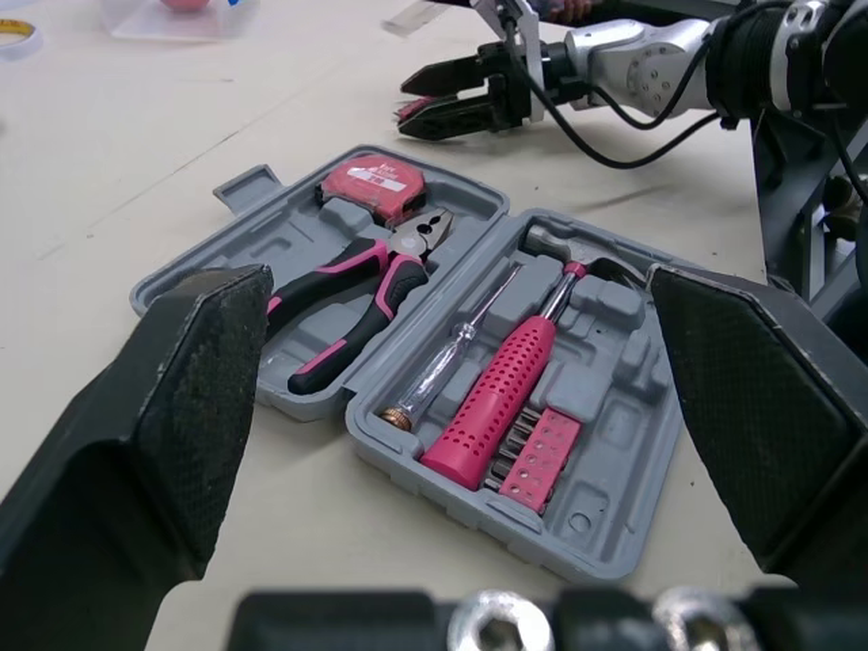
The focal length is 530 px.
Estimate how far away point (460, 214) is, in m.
0.346
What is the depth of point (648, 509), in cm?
19.0
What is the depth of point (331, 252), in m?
0.305
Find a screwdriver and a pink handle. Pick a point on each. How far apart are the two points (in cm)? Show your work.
Screwdriver: at (429, 383), depth ≈ 22.9 cm
Pink handle: at (459, 455), depth ≈ 19.6 cm
Gap in the image plane ≈ 2.6 cm
Depth gap = 22.9 - 19.6 = 3.3 cm
Distance = sqrt(gap in the image plane^2 + depth gap^2) = sqrt(2.6^2 + 3.3^2) = 4.2 cm
